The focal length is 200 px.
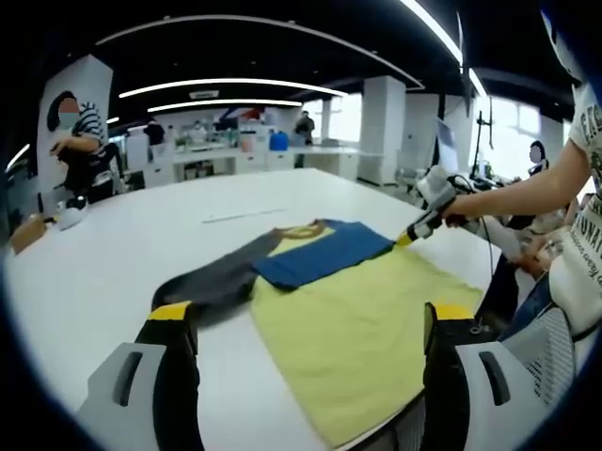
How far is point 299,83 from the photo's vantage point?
4532 mm

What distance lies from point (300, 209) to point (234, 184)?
1.372 feet

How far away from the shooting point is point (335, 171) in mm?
3127

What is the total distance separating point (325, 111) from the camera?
5.577 meters

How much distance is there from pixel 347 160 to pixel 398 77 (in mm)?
2737

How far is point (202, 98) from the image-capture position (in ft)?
15.475

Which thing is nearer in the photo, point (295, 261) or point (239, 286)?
point (239, 286)

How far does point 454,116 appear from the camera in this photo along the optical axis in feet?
10.324

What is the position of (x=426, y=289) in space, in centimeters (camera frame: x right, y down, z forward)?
(21.0, 12.4, 30.0)

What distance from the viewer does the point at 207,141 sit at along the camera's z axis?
491.6 centimetres

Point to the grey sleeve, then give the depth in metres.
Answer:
(216, 282), 0.293 metres

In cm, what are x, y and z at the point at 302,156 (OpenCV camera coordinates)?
(-14.5, -130.0, 387.0)

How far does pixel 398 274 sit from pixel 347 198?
0.449 meters

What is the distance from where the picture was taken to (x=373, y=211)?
0.643 meters

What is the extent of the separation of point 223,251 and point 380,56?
158.61 inches

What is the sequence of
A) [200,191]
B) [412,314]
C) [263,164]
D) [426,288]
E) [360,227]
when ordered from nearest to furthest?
1. [412,314]
2. [426,288]
3. [360,227]
4. [200,191]
5. [263,164]

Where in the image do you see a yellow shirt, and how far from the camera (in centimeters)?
(353, 329), 23.5 centimeters

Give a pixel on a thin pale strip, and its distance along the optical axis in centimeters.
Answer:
[243, 215], 55.5 centimeters

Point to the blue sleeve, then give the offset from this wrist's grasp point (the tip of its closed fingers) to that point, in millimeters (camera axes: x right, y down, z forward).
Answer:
(320, 254), offset (23, 14, 262)

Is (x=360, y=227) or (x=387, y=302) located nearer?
(x=387, y=302)

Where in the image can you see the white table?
(113,272)

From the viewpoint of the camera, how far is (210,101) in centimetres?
486.7
